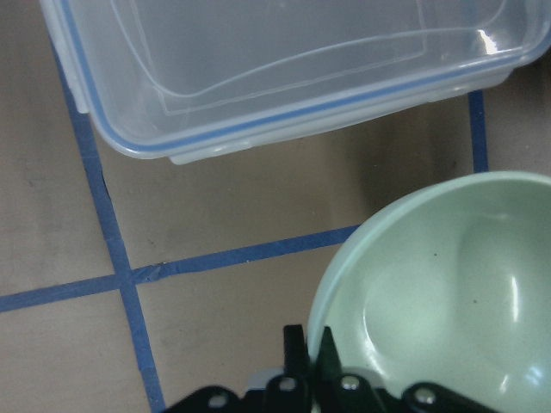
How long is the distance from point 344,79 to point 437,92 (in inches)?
3.12

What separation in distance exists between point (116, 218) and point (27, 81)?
0.089 metres

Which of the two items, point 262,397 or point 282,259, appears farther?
point 282,259

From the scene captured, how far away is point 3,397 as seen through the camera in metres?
0.253

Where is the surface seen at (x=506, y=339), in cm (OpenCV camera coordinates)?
(10.8, 6.3, 18.9)

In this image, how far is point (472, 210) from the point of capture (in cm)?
17.3

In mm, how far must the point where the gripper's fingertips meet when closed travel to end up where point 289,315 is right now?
106

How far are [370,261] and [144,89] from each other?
15.7 cm

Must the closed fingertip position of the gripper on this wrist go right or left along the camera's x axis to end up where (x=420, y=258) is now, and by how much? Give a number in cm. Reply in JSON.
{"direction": "right", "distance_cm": 5.4}

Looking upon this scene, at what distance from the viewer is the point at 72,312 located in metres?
0.248

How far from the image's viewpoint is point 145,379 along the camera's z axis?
0.860 feet

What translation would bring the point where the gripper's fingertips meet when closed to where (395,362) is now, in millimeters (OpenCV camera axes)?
(45, 18, 33)

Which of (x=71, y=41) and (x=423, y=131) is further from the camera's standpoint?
(x=423, y=131)

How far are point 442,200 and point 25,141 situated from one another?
0.733ft

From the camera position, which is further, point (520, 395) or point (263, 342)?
point (263, 342)

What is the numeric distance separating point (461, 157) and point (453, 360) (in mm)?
129

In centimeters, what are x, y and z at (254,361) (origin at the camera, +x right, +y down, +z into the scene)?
(-1.5, 10.4, 26.9)

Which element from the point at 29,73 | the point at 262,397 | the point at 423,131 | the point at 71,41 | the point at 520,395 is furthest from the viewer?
the point at 423,131

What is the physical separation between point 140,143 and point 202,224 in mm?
95

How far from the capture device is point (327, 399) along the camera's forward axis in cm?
11.3

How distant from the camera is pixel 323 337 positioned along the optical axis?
0.477 ft

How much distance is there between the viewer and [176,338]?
10.21 inches

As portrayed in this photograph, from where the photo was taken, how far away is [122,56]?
0.733 feet

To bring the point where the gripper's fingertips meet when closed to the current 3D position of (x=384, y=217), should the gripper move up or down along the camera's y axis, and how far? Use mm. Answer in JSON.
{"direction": "up", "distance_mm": 53}

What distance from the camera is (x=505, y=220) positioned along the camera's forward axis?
0.568 feet

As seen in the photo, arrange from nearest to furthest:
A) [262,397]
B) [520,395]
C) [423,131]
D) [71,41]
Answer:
1. [262,397]
2. [71,41]
3. [520,395]
4. [423,131]

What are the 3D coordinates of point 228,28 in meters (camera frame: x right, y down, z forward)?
(-0.028, -0.101, 0.227)
